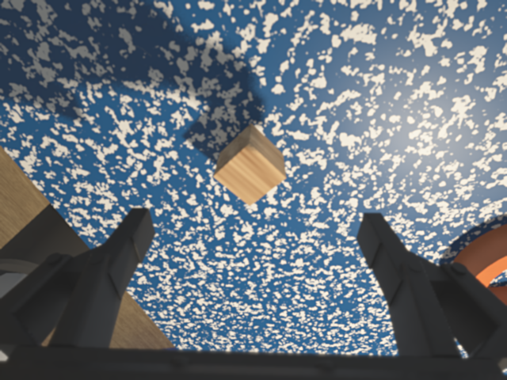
Operator: How far in front of the tool tip does the block sit along the approach axis, ignoring sideways offset?
Robot: 0.041 m
Operator: How far ahead, along the approach direction, is the spot at pixel (295,319) from the gripper fingers?
Robot: 0.075 m
Operator: does the gripper need to shift left to line up with the spot at pixel (295,137)
Yes or no?
Robot: no
Operator: What direction, left or right, puts the gripper in line with the spot at pixel (343,195)?
Robot: right
Operator: Project the fingertip-to-spot at pixel (343,195) vector onto the approach axis: how long is it?
Robot: 0.073 m
Operator: aligned with the block within 0.02 m? Yes or no?
Robot: yes
Operator: How far should the end effector advance along its axis to be level with the spot at pixel (295,137)?
Robot: 0.072 m
